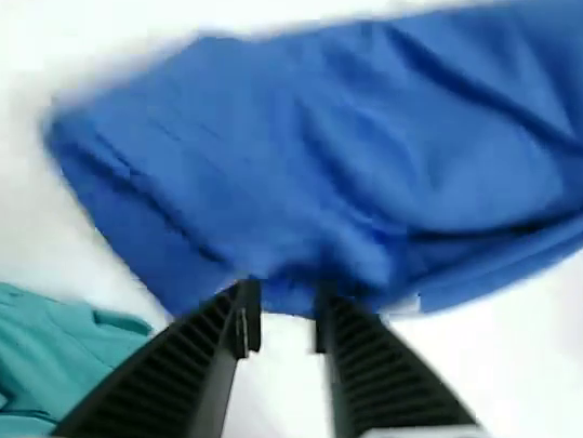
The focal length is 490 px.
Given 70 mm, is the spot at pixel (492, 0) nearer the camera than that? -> no
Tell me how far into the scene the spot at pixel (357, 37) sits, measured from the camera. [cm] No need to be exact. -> 17 cm
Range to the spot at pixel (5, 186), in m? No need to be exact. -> 0.19 m
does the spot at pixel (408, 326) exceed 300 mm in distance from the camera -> no
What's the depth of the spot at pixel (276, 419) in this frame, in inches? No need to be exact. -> 9 in
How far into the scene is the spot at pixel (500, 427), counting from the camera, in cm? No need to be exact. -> 24 cm
